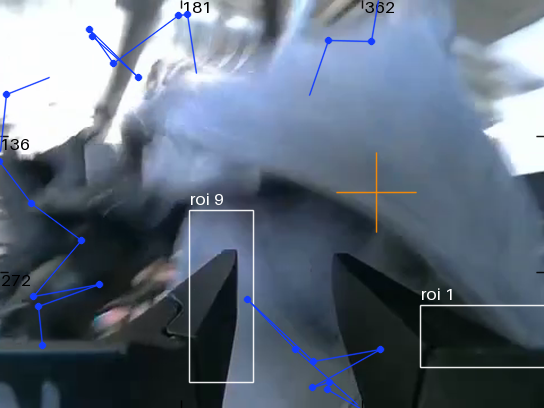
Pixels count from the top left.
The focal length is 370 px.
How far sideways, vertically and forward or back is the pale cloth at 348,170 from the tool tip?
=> 1.4 centimeters right, 3.1 centimeters up, 0.1 centimeters forward.
